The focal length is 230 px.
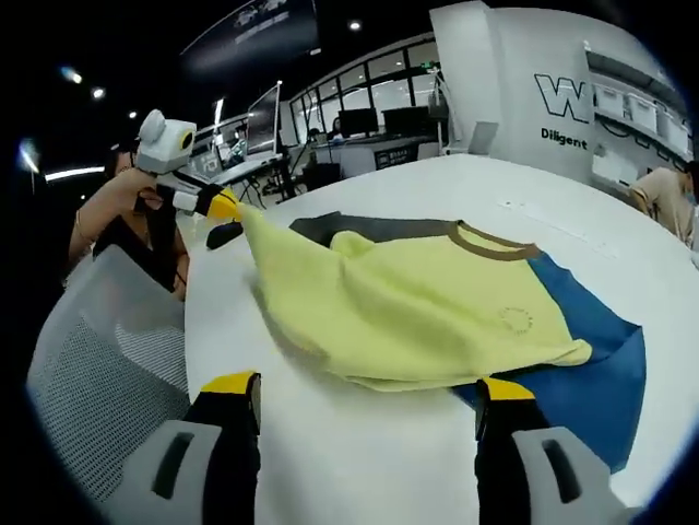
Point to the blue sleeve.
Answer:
(601, 365)

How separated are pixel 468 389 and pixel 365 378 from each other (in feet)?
0.251

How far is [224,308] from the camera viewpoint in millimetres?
256

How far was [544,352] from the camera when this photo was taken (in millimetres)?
134

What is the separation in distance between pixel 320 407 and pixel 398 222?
299mm

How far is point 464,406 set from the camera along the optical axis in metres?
0.128

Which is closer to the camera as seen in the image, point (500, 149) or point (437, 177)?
point (437, 177)

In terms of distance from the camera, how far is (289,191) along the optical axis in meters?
0.841

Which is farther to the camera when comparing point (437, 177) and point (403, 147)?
point (403, 147)

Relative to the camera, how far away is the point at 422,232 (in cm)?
32.9

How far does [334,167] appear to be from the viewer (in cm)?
236.1

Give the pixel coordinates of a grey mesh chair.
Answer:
[109, 362]

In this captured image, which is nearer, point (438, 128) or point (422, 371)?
point (422, 371)

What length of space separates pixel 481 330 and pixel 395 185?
1.574 feet

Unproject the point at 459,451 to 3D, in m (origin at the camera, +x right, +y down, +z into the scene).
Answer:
(0.061, 0.111, 0.104)

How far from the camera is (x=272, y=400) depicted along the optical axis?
0.501 feet

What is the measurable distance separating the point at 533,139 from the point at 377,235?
100.17 inches

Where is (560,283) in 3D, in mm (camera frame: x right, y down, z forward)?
(227, 11, 191)

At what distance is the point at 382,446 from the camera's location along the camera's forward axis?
0.117m
